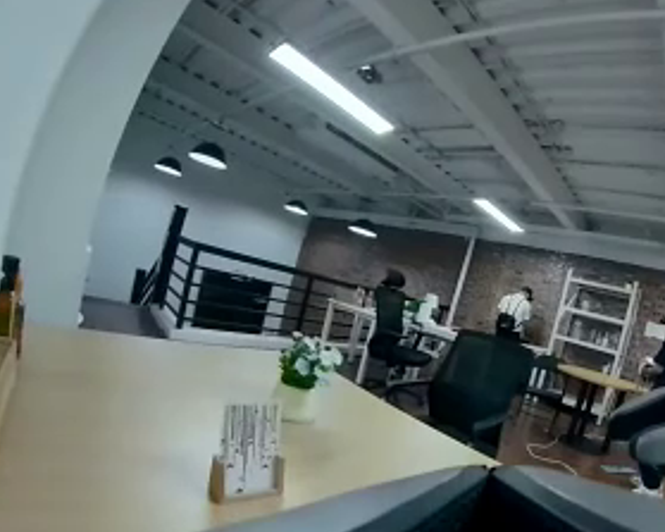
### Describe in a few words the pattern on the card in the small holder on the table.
Dark vertical streaks on white

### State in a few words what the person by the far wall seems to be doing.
Standing and working by the wall

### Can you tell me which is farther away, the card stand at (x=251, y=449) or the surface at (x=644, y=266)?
the surface at (x=644, y=266)

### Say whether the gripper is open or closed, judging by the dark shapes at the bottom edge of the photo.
The gripper looks closed, as the two dark shapes at the bottom edge meet.

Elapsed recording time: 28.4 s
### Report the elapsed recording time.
The elapsed recording time is 28.4 s.

